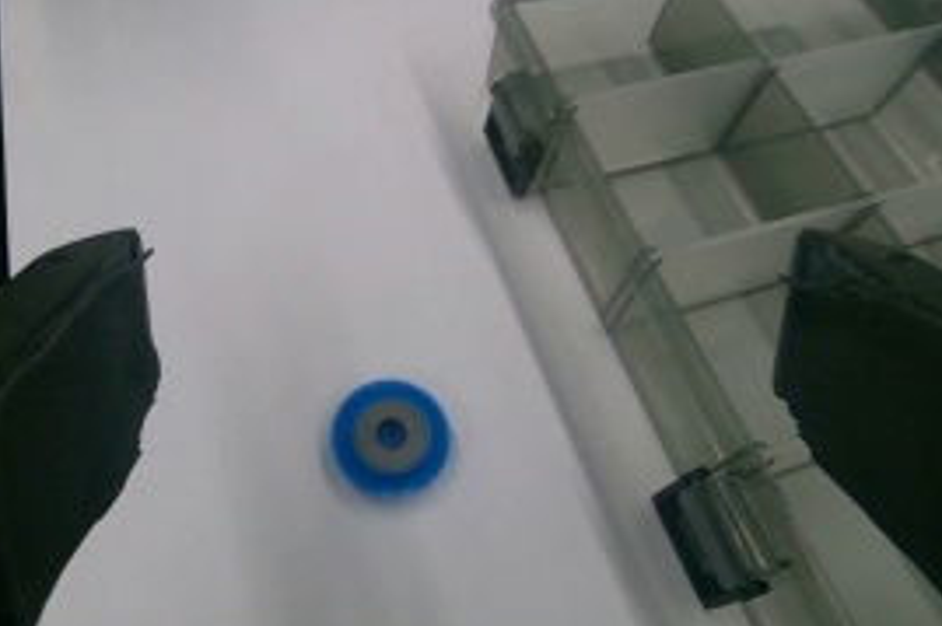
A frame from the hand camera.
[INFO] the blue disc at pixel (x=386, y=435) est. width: 0.03 metres.
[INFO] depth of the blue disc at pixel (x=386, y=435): 0.19 metres.
